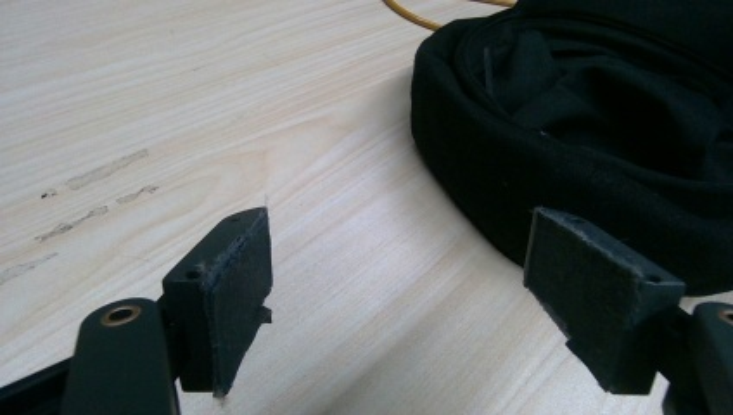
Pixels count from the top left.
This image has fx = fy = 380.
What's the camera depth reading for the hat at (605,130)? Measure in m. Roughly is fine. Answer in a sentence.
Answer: The scene depth at the hat at (605,130) is 0.20 m.
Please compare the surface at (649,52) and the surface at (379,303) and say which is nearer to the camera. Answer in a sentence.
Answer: Between the surface at (649,52) and the surface at (379,303), the one more in the foreground is the surface at (379,303).
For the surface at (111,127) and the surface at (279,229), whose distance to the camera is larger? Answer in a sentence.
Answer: Of the pair the surface at (111,127) and the surface at (279,229), the one farther out is the surface at (111,127).
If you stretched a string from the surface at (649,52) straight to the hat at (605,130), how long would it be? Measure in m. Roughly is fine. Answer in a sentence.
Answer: The Euclidean distance from the surface at (649,52) to the hat at (605,130) measures 0.11 m.
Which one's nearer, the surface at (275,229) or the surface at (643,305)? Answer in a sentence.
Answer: In this photo, of the surface at (275,229) and the surface at (643,305), the one closer to the camera is the surface at (643,305).
